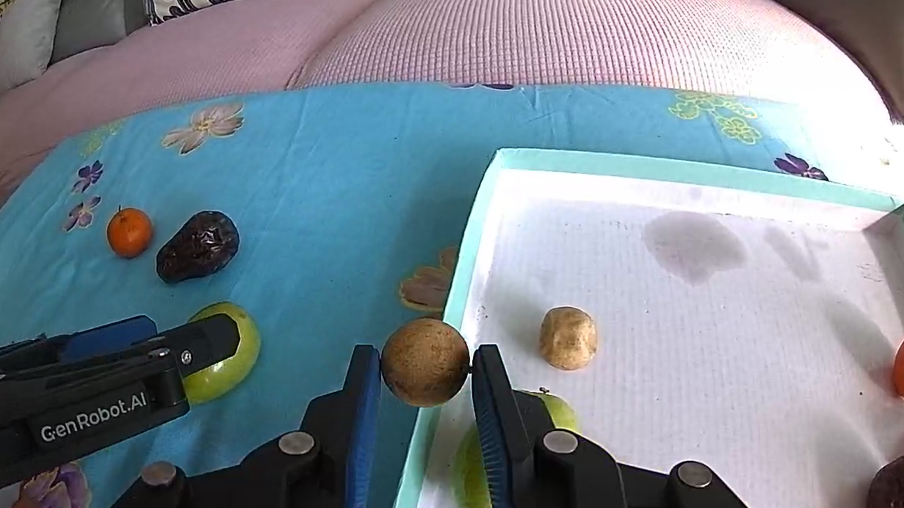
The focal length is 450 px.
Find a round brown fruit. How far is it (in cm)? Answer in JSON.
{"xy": [424, 355], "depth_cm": 11.3}
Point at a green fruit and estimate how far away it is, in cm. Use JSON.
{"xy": [212, 382], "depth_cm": 17.8}
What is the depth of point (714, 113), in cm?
28.0
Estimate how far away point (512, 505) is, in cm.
6.6
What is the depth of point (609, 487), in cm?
6.2
